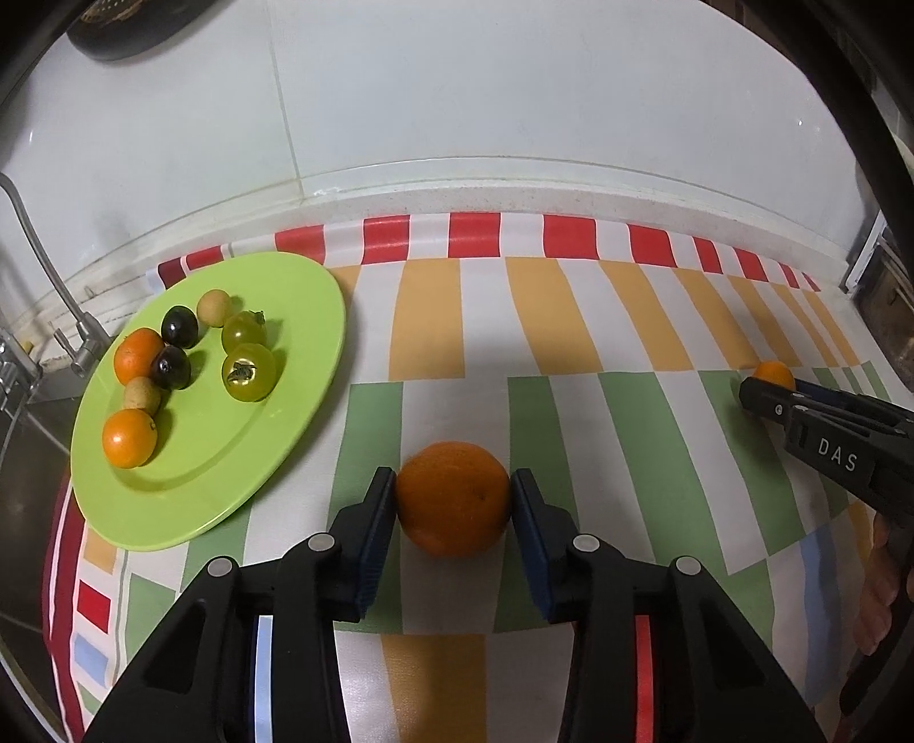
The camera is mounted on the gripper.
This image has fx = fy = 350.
Would the orange make it through a 8 centimetres-wide passage? Return a boolean.
Answer: True
Depth of the green plate from the viewer?
Answer: 17.3 centimetres.
Guess how far the striped cloth is from the lens.
Answer: 19.4 centimetres, roughly.
depth from camera for the orange
Answer: Looks like 9.9 centimetres.
